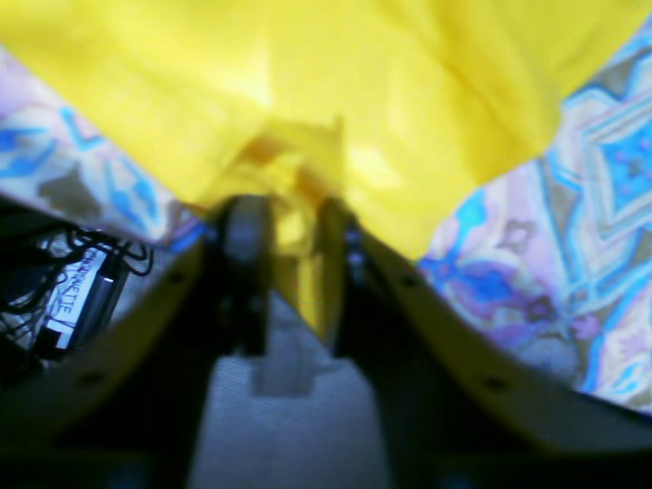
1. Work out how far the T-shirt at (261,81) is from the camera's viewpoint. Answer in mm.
108 millimeters
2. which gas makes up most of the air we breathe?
nitrogen
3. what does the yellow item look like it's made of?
it looks like it's made of soft fabric.
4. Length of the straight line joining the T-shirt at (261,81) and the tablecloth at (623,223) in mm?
152 millimeters
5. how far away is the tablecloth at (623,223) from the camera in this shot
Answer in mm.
159 millimeters
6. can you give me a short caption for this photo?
a dark gripper reaches in over a bright cloth lying on a patterned covering.
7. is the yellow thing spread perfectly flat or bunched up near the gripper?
bunched up near the gripper
